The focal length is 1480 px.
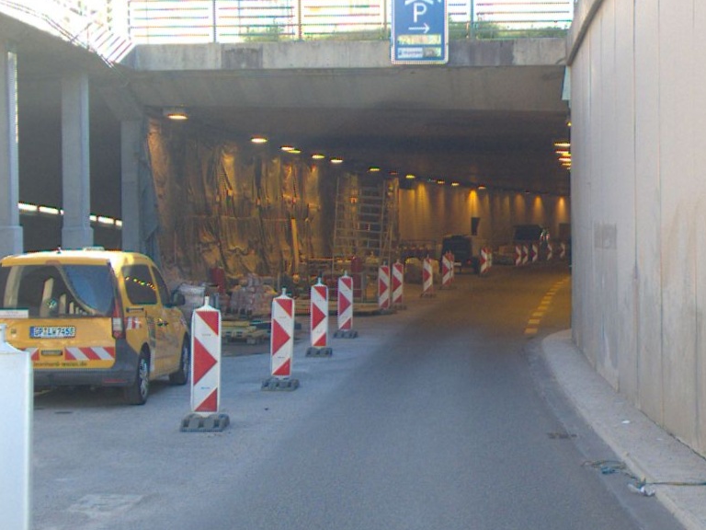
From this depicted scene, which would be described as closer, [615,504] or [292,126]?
[615,504]

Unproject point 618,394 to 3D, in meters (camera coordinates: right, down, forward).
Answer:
(3.25, 1.51, 18.01)

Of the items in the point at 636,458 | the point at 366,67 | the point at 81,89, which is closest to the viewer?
the point at 636,458

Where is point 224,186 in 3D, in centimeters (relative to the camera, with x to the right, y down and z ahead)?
(-335, -196, 3902)

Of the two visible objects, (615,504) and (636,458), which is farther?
(636,458)

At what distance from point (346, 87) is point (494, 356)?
690cm

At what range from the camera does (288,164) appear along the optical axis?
1889 inches

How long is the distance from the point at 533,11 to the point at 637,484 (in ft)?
77.1

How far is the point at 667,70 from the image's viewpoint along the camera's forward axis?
1417cm

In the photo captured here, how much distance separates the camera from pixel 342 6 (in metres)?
34.4

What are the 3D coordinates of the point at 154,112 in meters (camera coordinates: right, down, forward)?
(-4.13, -3.03, 31.29)

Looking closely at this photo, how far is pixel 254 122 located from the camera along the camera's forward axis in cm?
3556

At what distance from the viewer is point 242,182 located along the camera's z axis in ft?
136

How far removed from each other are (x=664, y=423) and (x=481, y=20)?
58.9 ft

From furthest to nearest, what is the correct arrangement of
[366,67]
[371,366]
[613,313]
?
[366,67] → [371,366] → [613,313]

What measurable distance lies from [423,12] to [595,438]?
15.1 metres

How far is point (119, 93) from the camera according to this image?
29.8m

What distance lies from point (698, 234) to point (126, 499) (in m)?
5.30

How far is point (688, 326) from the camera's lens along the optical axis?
1316cm

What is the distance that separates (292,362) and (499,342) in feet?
18.8

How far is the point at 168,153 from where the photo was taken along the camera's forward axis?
33.2 metres

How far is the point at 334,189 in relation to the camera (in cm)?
5629

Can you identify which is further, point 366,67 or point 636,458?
point 366,67
